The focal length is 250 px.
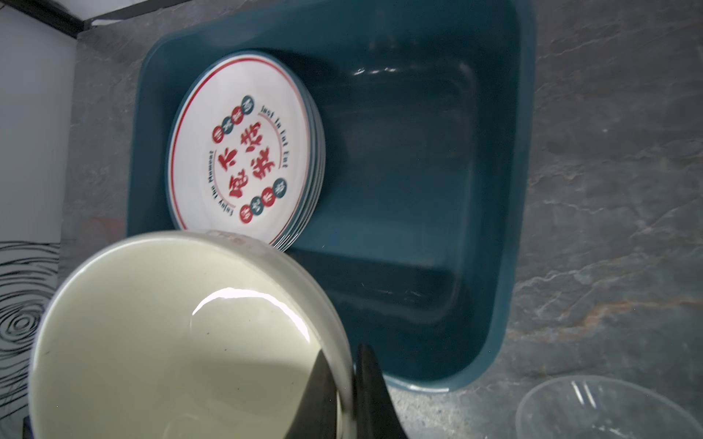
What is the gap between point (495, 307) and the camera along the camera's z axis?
13.7 cm

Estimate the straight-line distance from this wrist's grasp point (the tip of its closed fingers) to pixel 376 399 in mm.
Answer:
30

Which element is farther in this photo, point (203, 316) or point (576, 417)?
point (576, 417)

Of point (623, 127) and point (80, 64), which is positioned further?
point (80, 64)

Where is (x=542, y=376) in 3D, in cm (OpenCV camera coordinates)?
(15.1, 11.3, 18.6)

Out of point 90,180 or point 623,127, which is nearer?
point 623,127

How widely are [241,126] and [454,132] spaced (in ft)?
0.696

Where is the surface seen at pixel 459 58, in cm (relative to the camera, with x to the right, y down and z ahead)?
(9.5, -12.2, 20.1)

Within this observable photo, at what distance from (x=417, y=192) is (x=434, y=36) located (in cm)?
11.5

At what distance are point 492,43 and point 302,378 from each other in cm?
22.5

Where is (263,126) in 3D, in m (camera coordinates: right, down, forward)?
(-0.081, -0.087, 0.251)

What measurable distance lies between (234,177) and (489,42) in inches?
9.82

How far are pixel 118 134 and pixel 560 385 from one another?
2.038ft

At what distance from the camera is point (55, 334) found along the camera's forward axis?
0.094 m

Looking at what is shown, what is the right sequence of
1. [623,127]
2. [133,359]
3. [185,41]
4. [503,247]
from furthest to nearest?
[185,41], [623,127], [503,247], [133,359]

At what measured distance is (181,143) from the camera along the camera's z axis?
284 mm

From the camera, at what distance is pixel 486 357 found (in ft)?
0.449

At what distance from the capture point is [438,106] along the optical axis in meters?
0.212

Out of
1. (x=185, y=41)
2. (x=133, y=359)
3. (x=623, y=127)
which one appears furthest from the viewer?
(x=185, y=41)

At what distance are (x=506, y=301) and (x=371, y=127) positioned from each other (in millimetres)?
170

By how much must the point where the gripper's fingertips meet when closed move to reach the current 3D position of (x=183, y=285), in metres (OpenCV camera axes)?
(-0.074, -0.020, 0.022)

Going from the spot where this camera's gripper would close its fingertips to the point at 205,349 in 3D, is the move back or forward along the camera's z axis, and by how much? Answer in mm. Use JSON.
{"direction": "forward", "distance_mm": 33}

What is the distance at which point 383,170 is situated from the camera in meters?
0.229

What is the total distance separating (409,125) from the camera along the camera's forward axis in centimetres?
22.1

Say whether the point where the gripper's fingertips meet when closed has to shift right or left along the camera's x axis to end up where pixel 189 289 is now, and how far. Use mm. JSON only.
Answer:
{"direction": "left", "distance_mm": 73}

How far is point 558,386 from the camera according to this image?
0.597 feet

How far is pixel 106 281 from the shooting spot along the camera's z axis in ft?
0.312
